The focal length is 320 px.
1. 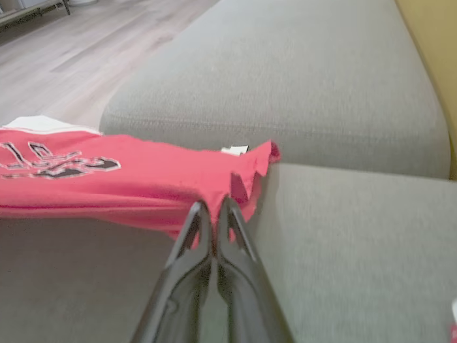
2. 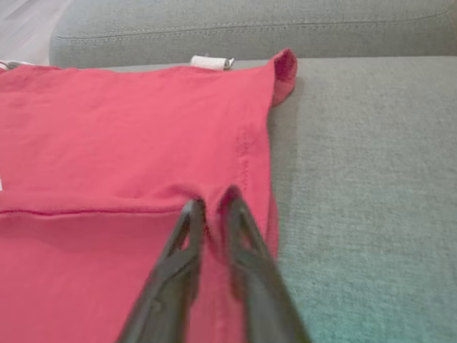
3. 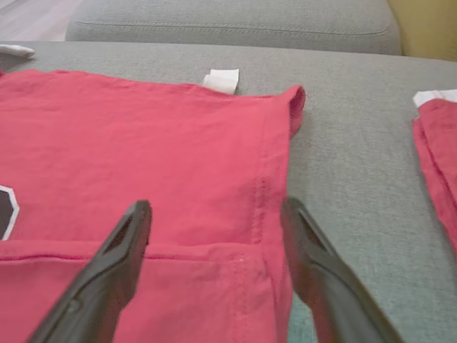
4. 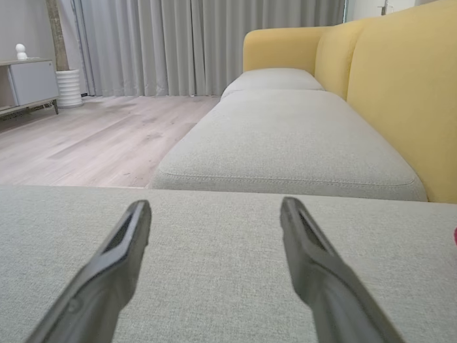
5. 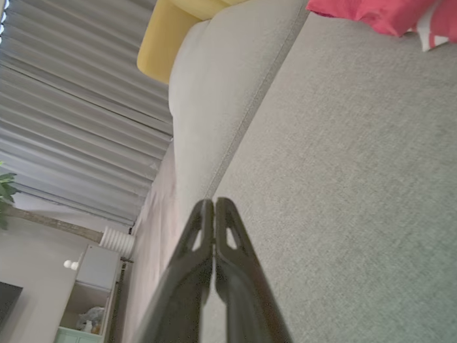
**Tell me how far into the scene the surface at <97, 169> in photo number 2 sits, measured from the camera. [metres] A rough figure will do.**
From the lens, the surface at <97, 169> in photo number 2 is about 0.17 m away.

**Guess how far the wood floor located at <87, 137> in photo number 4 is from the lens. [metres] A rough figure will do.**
Seen from the camera, the wood floor located at <87, 137> in photo number 4 lies at a depth of 2.13 m.

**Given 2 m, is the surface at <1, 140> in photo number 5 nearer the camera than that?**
No.

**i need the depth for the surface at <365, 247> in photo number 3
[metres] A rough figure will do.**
The surface at <365, 247> in photo number 3 sits 0.16 m from the camera.

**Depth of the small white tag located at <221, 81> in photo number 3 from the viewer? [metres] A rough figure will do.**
The camera sees the small white tag located at <221, 81> in photo number 3 at a depth of 0.27 m.

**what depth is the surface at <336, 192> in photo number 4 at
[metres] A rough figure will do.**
The image puts the surface at <336, 192> in photo number 4 at a depth of 0.60 m.

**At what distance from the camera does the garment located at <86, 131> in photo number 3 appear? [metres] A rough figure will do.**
The image puts the garment located at <86, 131> in photo number 3 at a depth of 0.21 m.

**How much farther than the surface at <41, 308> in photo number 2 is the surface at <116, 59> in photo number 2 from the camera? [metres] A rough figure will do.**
The difference in camera distance, the surface at <116, 59> in photo number 2 minus the surface at <41, 308> in photo number 2, is 0.29 m.

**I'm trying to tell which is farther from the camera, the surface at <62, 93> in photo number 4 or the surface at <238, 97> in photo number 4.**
Out of the surface at <62, 93> in photo number 4 and the surface at <238, 97> in photo number 4, the one further from the camera is the surface at <62, 93> in photo number 4.

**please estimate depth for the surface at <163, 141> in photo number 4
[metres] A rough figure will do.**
Along the camera's viewing axis, the surface at <163, 141> in photo number 4 is 2.01 m out.

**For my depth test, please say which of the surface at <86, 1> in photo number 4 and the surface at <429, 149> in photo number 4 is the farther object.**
Measured from the camera, the farther of the surface at <86, 1> in photo number 4 and the surface at <429, 149> in photo number 4 is the surface at <86, 1> in photo number 4.

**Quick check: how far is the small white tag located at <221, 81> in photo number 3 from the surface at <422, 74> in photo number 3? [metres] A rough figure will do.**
Taking depth into account, the small white tag located at <221, 81> in photo number 3 and the surface at <422, 74> in photo number 3 are 0.19 m apart.

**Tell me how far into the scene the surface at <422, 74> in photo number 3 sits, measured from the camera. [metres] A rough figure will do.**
The depth at the surface at <422, 74> in photo number 3 is 0.31 m.

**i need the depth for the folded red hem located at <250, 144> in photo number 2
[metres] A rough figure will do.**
The z-distance from the camera to the folded red hem located at <250, 144> in photo number 2 is 0.15 m.

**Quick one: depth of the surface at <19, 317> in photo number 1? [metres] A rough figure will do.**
The surface at <19, 317> in photo number 1 sits 0.20 m from the camera.

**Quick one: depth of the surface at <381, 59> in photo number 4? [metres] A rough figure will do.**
The range from the camera to the surface at <381, 59> in photo number 4 is 1.06 m.

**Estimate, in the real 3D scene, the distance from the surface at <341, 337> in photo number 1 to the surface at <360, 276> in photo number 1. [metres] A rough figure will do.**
Going straight from the surface at <341, 337> in photo number 1 to the surface at <360, 276> in photo number 1 covers 0.05 m.

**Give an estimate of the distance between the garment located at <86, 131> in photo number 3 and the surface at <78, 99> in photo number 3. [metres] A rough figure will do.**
Taking depth into account, the garment located at <86, 131> in photo number 3 and the surface at <78, 99> in photo number 3 are 0.04 m apart.

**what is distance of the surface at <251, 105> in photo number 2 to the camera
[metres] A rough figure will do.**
The image puts the surface at <251, 105> in photo number 2 at a depth of 0.18 m.

